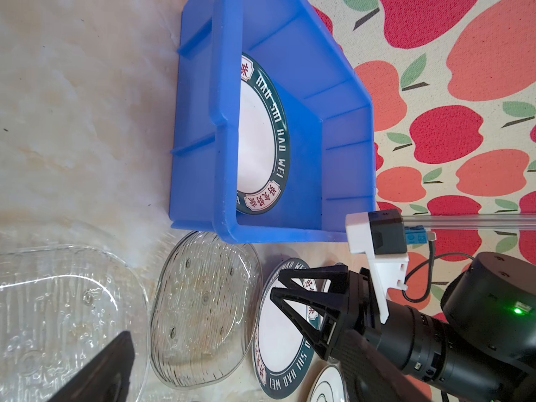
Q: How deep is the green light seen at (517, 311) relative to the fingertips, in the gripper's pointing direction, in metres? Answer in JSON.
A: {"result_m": 0.056}
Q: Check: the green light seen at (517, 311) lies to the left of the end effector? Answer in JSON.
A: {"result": false}
